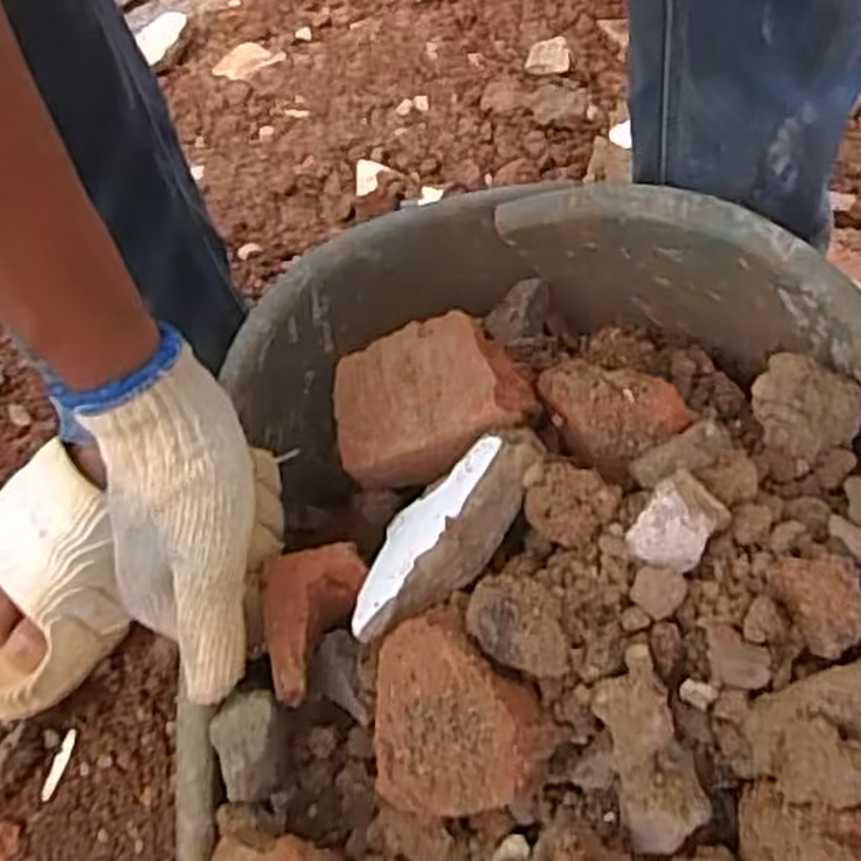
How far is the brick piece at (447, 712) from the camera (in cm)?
35.2
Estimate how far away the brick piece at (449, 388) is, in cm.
45.0
